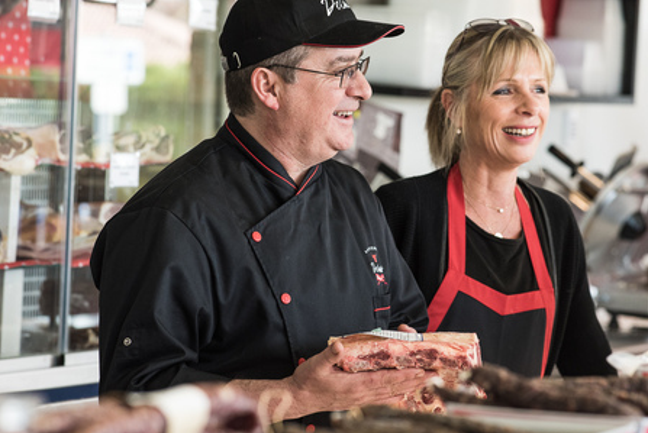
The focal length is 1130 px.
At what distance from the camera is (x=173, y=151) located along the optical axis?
4357 mm

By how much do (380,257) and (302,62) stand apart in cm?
44

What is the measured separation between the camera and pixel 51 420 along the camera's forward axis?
1.03 meters

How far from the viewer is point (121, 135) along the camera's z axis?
4.20 m

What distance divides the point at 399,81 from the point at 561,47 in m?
1.34

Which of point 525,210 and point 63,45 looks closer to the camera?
point 525,210

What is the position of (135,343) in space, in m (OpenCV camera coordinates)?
(-0.33, 0.22, 2.01)

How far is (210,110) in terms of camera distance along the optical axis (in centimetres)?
440

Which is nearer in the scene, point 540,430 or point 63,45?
point 540,430

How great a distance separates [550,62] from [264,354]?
1168 millimetres

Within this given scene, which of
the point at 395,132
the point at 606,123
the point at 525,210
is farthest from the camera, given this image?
the point at 606,123

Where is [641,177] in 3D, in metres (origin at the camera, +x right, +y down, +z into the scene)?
(1.34, -0.16, 4.70)

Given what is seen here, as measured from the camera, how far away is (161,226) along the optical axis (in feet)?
6.71

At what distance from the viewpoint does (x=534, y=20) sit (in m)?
5.02

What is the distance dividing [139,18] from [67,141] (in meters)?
0.54

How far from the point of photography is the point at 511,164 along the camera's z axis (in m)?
2.76

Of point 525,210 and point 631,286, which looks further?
point 631,286

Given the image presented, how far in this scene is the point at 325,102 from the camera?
7.50ft

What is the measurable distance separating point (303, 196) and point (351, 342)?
0.39m

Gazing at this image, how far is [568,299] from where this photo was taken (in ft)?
9.12

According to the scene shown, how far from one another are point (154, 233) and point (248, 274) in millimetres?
197

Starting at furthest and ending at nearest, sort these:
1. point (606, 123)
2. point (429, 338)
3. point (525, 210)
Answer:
point (606, 123) → point (525, 210) → point (429, 338)

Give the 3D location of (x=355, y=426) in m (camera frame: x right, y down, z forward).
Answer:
(0.04, 0.24, 1.31)
